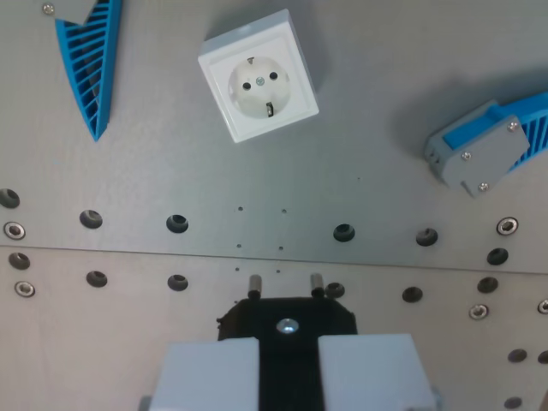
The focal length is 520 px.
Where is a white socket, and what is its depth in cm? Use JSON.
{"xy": [253, 64], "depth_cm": 33.5}
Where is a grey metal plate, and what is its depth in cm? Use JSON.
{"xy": [398, 68], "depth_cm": 37.6}
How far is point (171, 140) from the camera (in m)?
0.399
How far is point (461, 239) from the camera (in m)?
0.447
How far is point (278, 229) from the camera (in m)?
0.438
